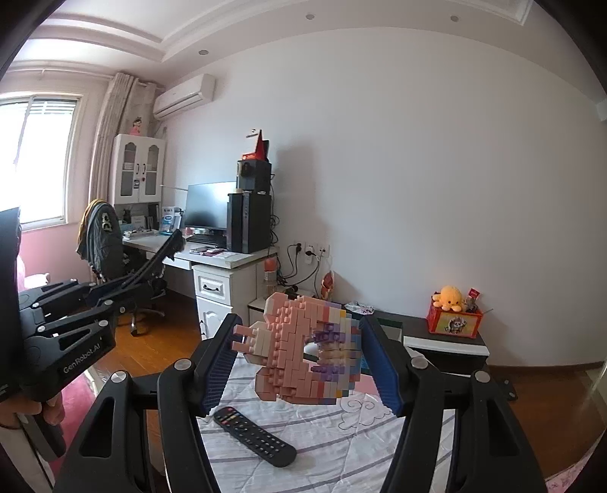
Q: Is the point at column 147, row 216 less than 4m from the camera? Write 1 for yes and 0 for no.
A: 1
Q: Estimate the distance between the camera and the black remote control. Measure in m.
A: approx. 0.27m
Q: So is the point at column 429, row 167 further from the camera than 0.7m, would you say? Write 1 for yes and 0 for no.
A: 1
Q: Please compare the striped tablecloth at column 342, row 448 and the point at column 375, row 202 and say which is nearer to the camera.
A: the striped tablecloth at column 342, row 448
